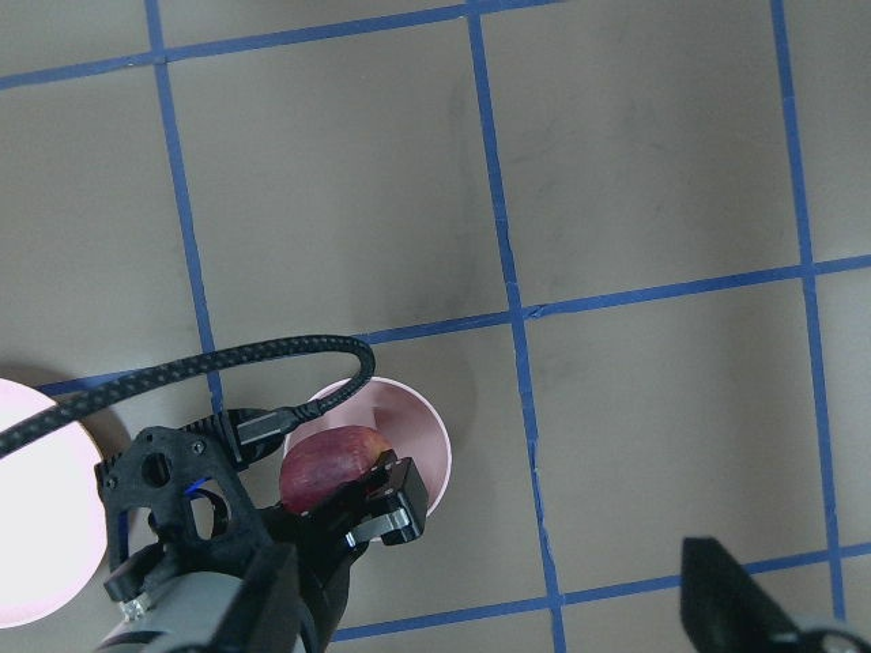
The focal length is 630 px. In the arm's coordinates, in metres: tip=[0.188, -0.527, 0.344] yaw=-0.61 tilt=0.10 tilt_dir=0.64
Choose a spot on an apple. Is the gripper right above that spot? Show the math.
Apple: pixel (334, 456)
Going straight down, the gripper lands at: (444, 396)
Error right in the image ~ -0.070 m
Error up in the image ~ -0.018 m
Image right, in the arm's axes = (cos(yaw), sin(yaw)) = (cos(-0.61), sin(-0.61)) = (0.820, -0.573)
Image up, in the arm's axes = (-sin(yaw), cos(yaw)) = (0.573, 0.820)
Move = error right * image right + error up * image up = -0.070 * (0.820, -0.573) + (-0.018) * (0.573, 0.820) = (-0.068, 0.025) m
Goal = tip + move = (0.188, -0.527) + (-0.068, 0.025) = (0.120, -0.502) m
Distance to move = sqrt((-0.068)**2 + 0.025**2) = 0.072 m
Lined up (within 0.02 m)? 0.072 >= 0.02, so no
